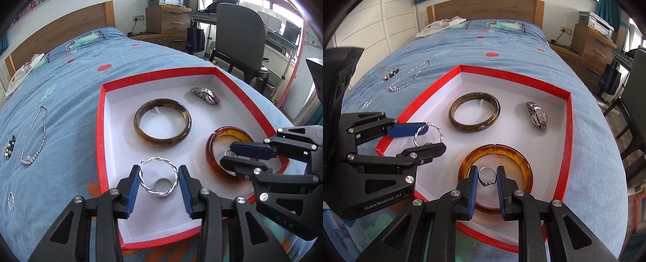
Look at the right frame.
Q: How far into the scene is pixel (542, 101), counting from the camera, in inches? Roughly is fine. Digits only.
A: 7
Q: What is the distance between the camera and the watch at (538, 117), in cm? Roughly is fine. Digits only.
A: 16
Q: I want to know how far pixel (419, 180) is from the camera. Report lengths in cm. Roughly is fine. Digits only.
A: 12
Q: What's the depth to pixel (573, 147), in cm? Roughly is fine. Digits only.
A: 14
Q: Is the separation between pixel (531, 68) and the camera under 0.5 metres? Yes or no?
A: yes
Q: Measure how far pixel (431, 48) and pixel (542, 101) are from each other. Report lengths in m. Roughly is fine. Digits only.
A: 0.56
